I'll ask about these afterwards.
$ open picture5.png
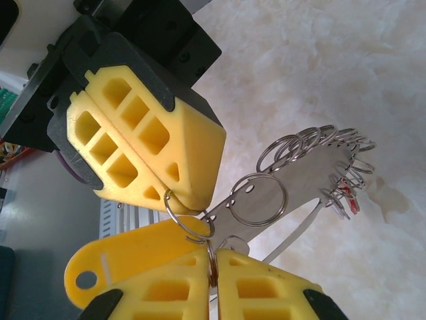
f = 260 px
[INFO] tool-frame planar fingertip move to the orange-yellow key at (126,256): 2.9 cm to the left / 0.8 cm up
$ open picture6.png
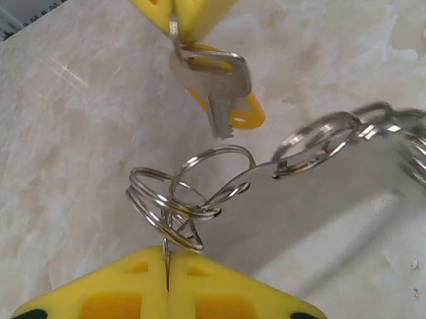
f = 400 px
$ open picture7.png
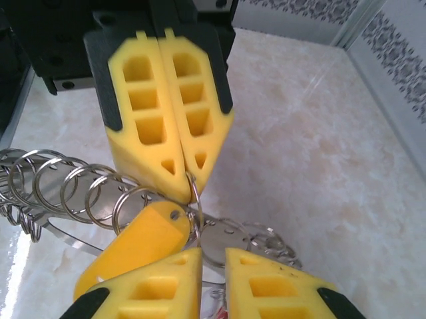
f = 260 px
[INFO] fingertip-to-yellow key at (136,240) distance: 2.9 cm
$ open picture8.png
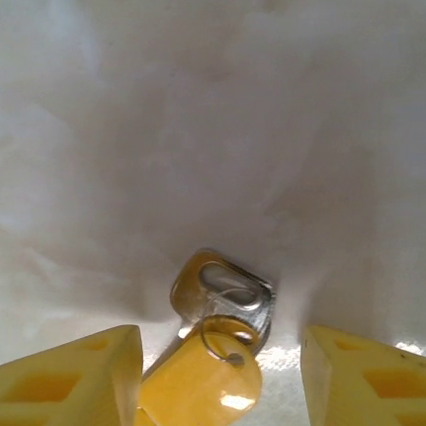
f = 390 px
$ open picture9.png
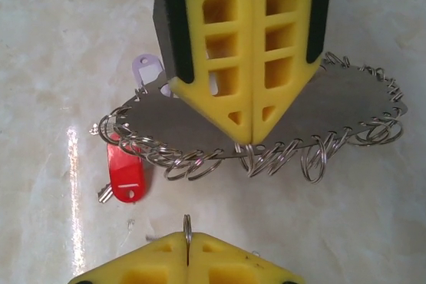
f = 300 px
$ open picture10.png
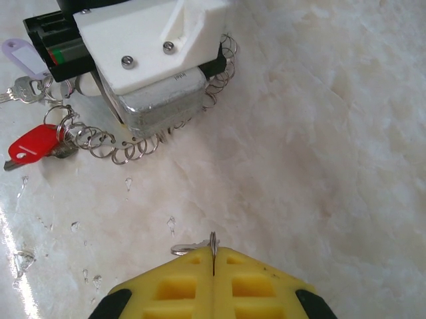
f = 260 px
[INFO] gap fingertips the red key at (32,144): 18.1 cm
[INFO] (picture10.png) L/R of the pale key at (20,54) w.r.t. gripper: Left
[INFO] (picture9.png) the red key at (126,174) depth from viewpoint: 19.3 cm
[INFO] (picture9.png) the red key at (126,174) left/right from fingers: 3.9 cm to the left
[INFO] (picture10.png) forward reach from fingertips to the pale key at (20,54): 18.3 cm
